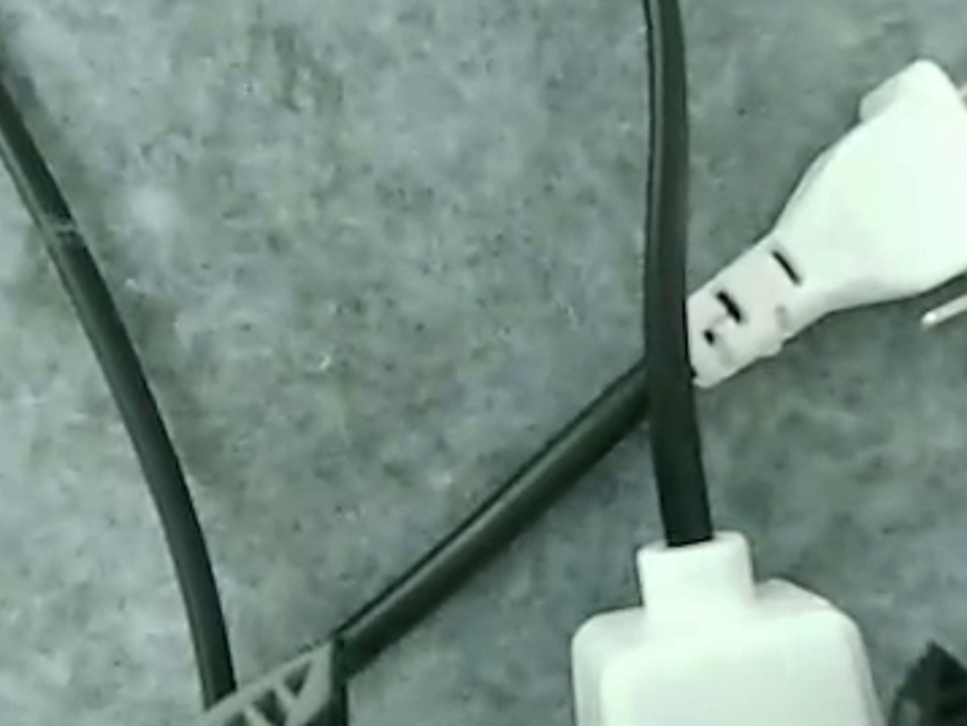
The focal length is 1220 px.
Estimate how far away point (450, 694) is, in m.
0.14
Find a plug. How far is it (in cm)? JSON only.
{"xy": [911, 204], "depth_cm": 13.0}
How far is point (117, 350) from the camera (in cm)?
13.1
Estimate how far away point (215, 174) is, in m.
0.14
